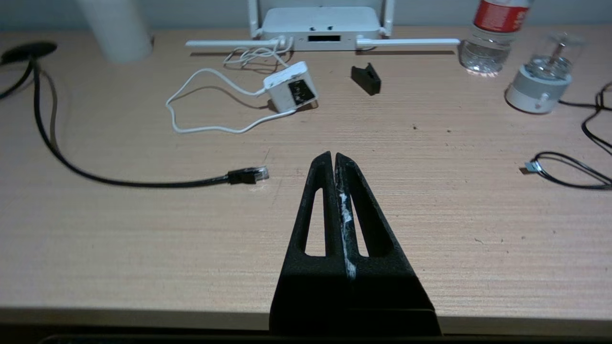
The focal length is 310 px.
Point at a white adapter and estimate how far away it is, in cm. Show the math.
Position in the image: (288, 85)
Endpoints: (270, 97), (311, 79)
Span in the image = √((311 − 270)² + (97 − 79)²) = 45 px
Real span ≈ 5.7 cm
Depth = focal length × real span / span in the image = 310 × 5.7 / 45 = 39.3 cm
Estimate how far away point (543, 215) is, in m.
0.29
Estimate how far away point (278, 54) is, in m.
0.55
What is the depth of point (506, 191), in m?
0.31
